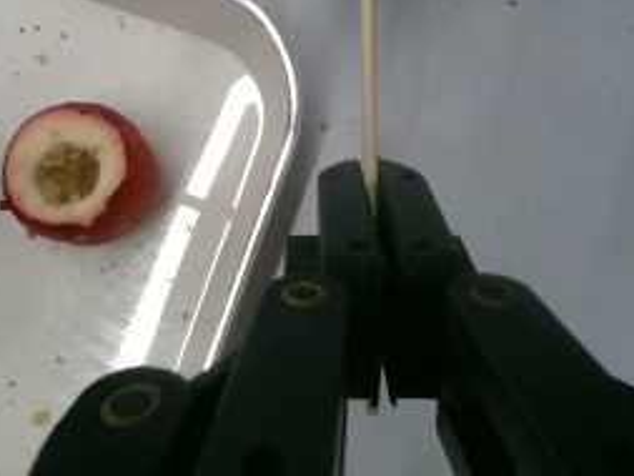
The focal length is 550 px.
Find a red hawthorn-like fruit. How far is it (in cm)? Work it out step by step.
Location: (78, 161)
Opposite edges: (80, 103), (80, 244)
Apparent size = 244 - 103 = 141 px
Actual size ≈ 2.9 cm
Depth = focal length × actual size / apparent size = 550 × 2.9 / 141 = 11.3 cm
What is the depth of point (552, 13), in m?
0.138
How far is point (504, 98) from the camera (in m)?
0.135
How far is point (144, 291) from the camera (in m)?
0.127
